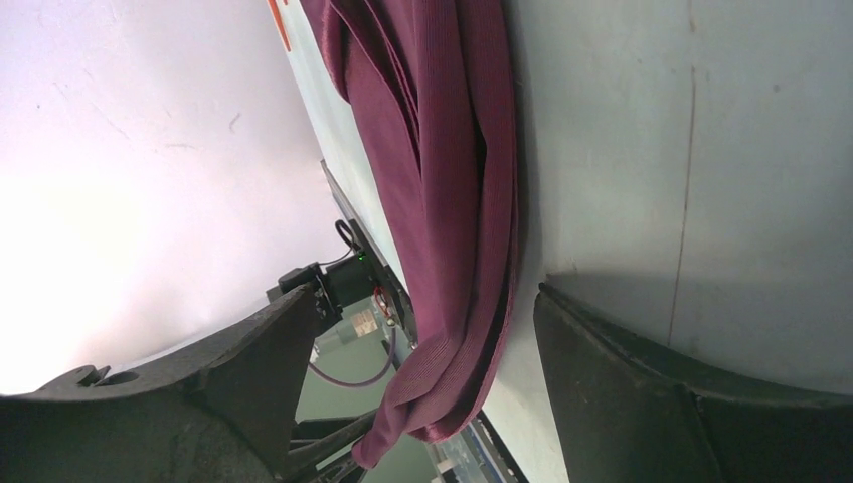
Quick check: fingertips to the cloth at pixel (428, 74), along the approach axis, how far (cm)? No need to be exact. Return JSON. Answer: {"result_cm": 2}
